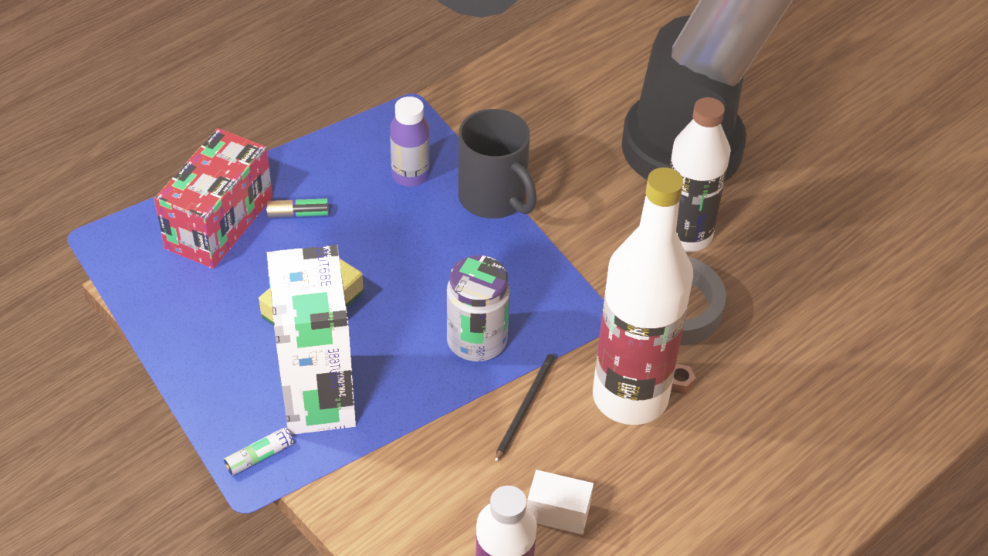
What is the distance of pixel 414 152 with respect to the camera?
1.623 meters

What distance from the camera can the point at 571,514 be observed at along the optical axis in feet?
4.457

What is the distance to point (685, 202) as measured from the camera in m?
1.557

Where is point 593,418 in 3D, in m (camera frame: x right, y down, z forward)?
(0.097, 0.138, 1.464)

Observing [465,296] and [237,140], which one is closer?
[465,296]

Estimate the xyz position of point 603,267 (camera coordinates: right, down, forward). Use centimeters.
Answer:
(11.6, -1.1, 159.3)

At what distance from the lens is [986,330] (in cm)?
155.1

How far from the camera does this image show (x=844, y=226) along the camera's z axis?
5.386 ft

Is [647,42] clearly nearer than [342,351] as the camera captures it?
No

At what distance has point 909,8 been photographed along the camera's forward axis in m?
1.892

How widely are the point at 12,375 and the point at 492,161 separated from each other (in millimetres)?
1128

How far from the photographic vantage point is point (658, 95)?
5.200ft

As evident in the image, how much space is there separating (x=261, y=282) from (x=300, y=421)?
200 millimetres

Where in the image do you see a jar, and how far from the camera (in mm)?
[478, 308], 1440 mm

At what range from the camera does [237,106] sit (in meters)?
2.775

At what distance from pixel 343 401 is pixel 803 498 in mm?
443

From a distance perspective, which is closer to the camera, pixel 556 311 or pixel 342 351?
pixel 342 351

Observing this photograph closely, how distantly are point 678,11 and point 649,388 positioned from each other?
63.8 centimetres

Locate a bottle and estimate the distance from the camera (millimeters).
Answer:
[701,173], 1521 millimeters
